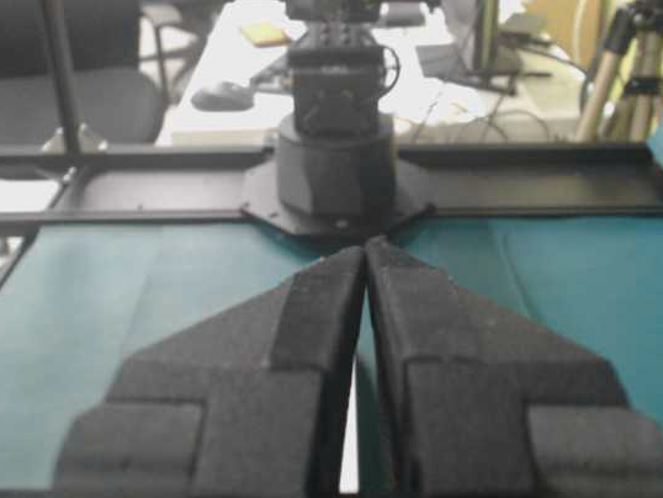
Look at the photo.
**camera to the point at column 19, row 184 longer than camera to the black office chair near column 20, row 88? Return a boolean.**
false

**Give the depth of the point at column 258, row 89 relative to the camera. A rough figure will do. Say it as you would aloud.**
one hundred twenty centimetres

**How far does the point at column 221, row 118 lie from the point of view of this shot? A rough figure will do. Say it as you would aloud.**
one hundred twelve centimetres

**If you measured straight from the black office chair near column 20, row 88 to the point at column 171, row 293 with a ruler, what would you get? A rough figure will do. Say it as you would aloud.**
one hundred seven centimetres

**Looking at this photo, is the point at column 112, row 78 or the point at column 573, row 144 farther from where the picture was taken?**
the point at column 112, row 78

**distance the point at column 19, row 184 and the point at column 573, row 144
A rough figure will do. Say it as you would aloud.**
sixty-six centimetres

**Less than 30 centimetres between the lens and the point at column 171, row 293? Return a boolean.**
false

